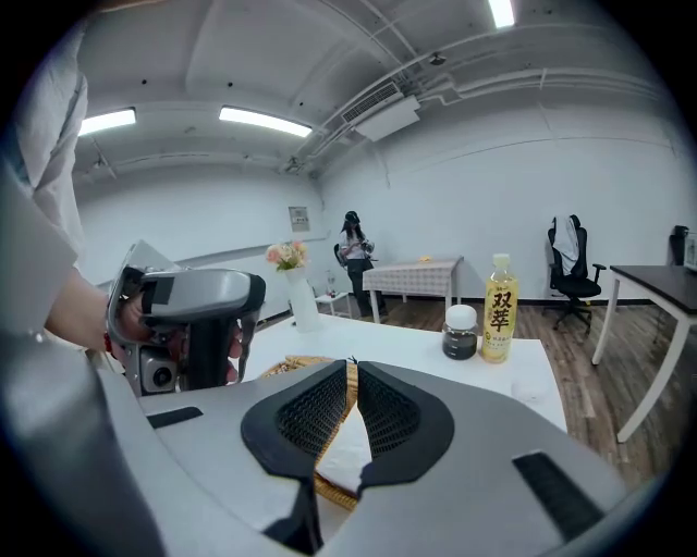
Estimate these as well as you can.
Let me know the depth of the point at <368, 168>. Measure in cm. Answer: 257.8 cm.
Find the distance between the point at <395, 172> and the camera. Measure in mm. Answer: 2296 mm.
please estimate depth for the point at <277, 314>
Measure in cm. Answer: 297.8 cm.
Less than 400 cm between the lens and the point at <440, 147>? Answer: Yes.
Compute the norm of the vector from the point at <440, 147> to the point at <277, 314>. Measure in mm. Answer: 3869 mm.
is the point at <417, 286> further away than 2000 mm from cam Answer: No.
